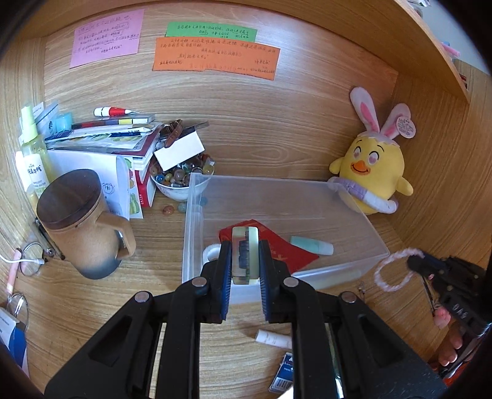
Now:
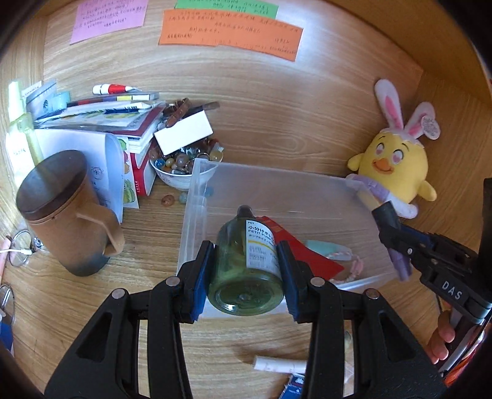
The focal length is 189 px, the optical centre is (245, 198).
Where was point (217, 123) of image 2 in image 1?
[208, 139]
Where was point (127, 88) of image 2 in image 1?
[126, 111]
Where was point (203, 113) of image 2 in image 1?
[195, 133]
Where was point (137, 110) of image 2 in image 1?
[140, 134]
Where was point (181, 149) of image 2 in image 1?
[178, 165]
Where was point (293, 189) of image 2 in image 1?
[277, 194]
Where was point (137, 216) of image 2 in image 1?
[142, 225]
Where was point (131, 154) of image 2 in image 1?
[136, 171]
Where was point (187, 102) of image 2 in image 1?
[181, 123]
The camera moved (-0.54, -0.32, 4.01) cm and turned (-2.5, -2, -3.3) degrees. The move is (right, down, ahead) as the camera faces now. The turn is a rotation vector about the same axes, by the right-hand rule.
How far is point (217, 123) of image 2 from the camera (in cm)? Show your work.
Same point in image 1: (208, 139)
Lens distortion: too large to triangulate
Estimated depth ≈ 29.4 cm
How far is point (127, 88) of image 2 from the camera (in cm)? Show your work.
Same point in image 1: (126, 111)
Lens distortion: too large to triangulate
Estimated depth ≈ 20.3 cm
